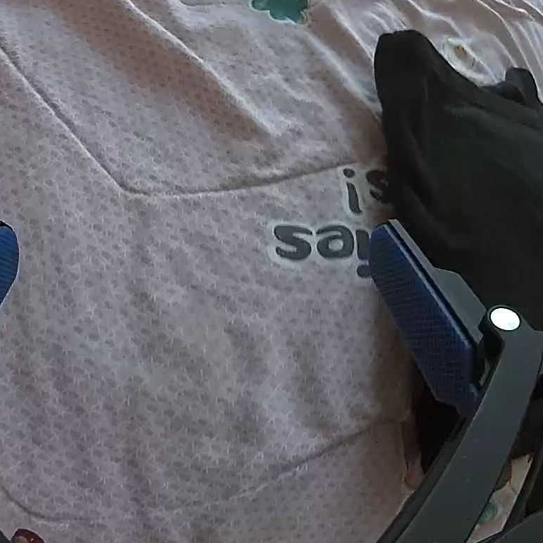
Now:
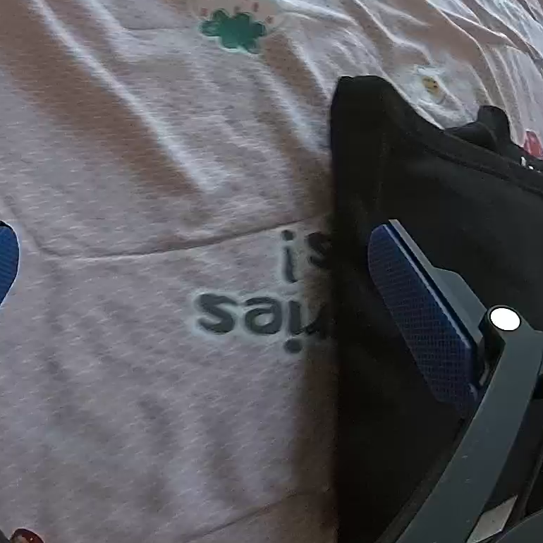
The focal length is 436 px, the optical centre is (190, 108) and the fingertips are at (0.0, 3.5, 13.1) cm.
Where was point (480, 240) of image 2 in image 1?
[521, 174]
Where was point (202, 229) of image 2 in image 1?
[272, 168]
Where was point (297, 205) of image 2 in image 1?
[354, 147]
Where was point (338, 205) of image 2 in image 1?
[391, 148]
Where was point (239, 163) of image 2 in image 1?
[299, 113]
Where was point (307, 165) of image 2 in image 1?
[360, 113]
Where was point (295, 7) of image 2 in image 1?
out of view
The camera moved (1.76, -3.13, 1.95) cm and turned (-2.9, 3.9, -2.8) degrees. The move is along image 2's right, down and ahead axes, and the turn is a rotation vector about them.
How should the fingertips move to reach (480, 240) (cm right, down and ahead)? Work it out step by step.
Match in image 1: (521, 174)
Lens distortion: too large to triangulate
Estimated depth ≈ 17.2 cm
Right of the camera ≈ 14.2 cm
Down from the camera ≈ 6.5 cm
From the fingertips = (right, down, depth) - fingertips = (14.2, 6.5, 17.2) - (0.0, 3.5, 13.1) = (14.2, 3.0, 4.1) cm
Is that point where the fingertips would close? no
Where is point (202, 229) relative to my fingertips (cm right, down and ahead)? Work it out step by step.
Match in image 1: (272, 168)
Lens distortion: small
Without the rotation = (272, 168) rotated by (2.9, -3.9, 2.8) degrees = (239, 148)
Disparity in y = 148 - 229 = -81 px
Pixels from centre = 148 - 108 = 40 px
Depth = (focal length * move down - pixels from centre * move ahead) / disparity = (436 * (-3.13) - 40 * 1.95) / (-81) = (-1364.68 - 78) / (-81) = -1442.68 / (-81) = 17.8 cm
Right of the camera ≈ 0.5 cm
Down from the camera ≈ 5.1 cm
From the fingertips = (right, down, depth) - fingertips = (0.5, 5.1, 17.8) - (0.0, 3.5, 13.1) = (0.5, 1.6, 4.7) cm
Is that point where the fingertips would close? no
